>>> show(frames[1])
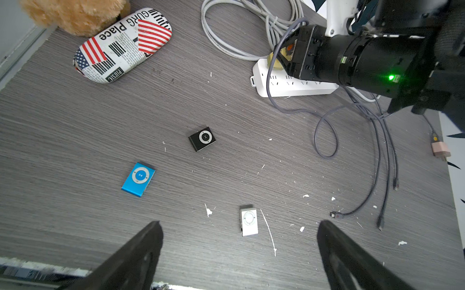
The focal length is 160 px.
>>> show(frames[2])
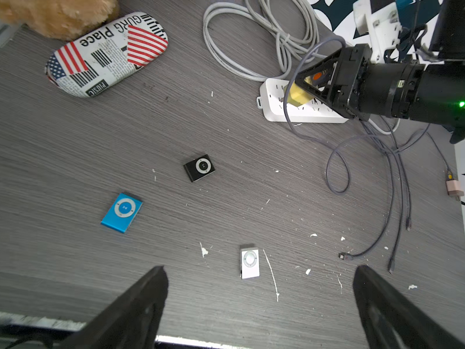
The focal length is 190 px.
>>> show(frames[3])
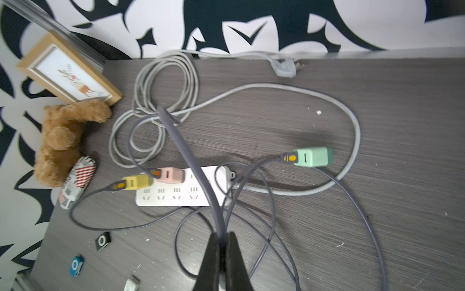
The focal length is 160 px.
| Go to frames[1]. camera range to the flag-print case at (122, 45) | 9.9 inches |
